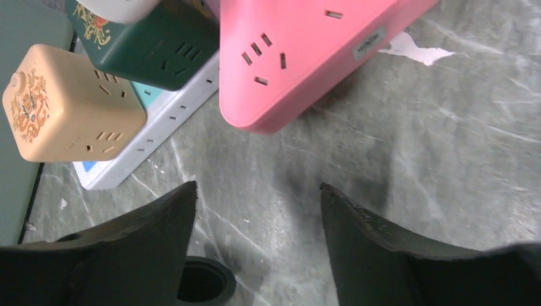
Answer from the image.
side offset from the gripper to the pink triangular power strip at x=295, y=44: 17 mm to the right
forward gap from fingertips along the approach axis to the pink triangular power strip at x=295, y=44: 34 mm
